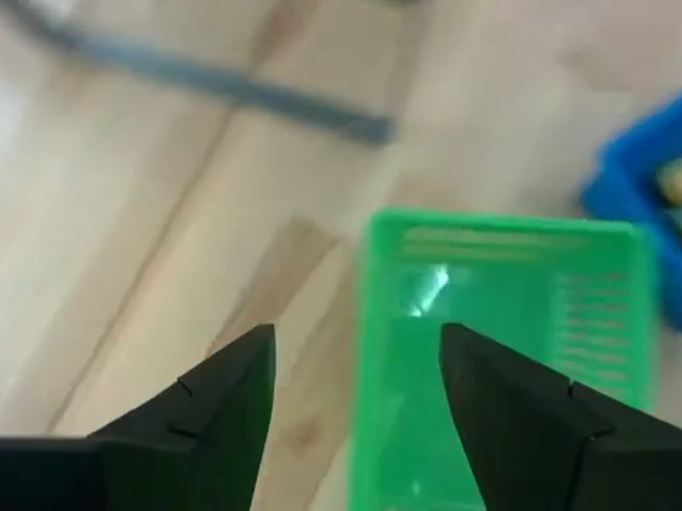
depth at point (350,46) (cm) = 25.6
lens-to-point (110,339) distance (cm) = 24.4
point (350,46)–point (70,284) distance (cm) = 20.5
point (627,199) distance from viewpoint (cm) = 19.2
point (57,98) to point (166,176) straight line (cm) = 8.3
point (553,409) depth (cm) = 6.7
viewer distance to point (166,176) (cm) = 25.2
